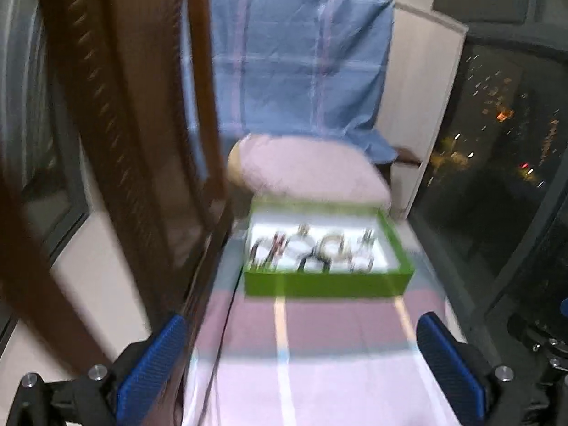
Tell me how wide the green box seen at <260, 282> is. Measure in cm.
29.8 cm
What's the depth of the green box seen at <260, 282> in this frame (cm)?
41.8 cm
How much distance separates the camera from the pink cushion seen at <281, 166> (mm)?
660 mm
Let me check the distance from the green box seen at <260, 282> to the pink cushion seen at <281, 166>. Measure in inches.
13.2 in
